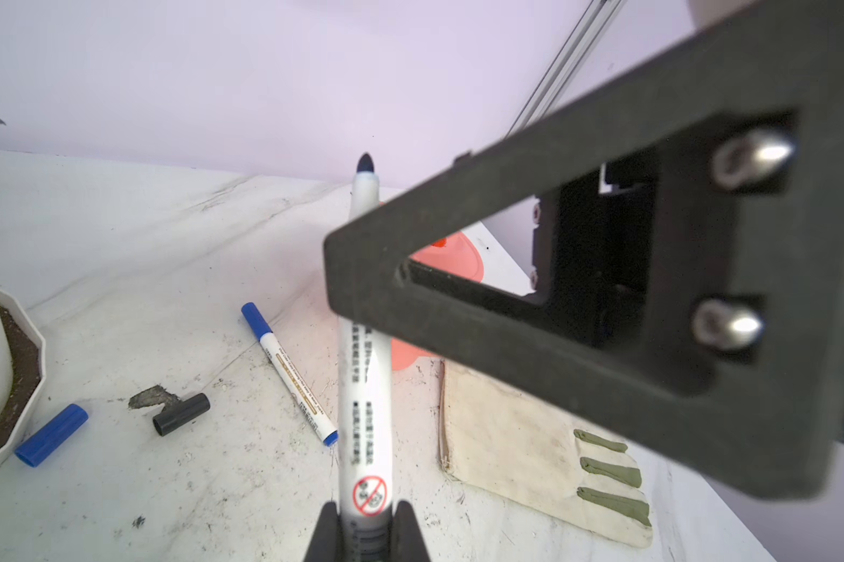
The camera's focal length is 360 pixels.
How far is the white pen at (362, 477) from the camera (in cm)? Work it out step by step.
Real size ≈ 1.2 cm
Opposite edges: (339, 477), (391, 477)
Size in the image = 391 − 339 = 52 px
Depth = focal length × real size ÷ size in the image = 360 × 1.2 ÷ 52 = 8.3 cm
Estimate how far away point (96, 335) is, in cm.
26.6
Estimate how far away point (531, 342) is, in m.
0.063
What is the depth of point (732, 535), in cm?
42.6
